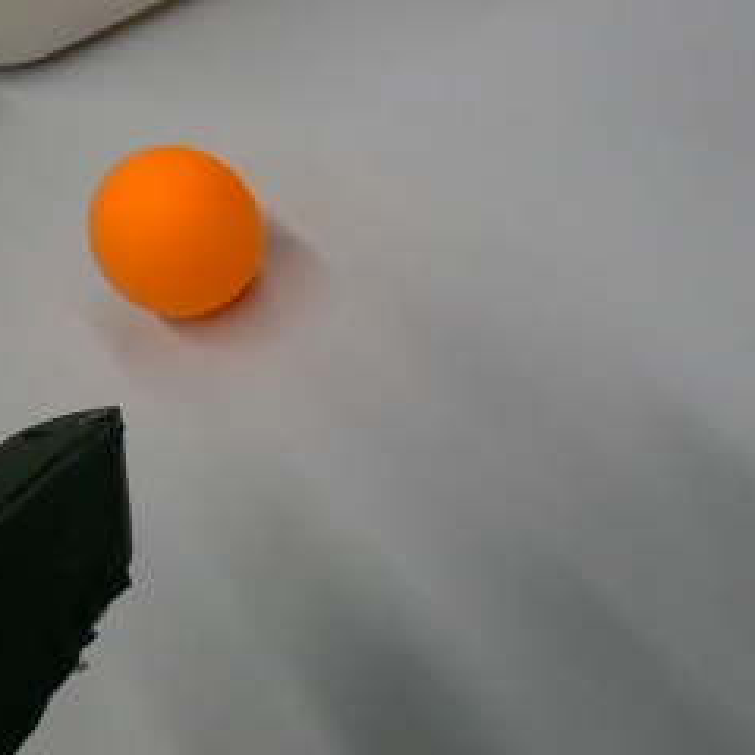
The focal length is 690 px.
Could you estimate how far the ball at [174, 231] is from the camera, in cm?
14.9cm
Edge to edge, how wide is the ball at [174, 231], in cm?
3.8cm
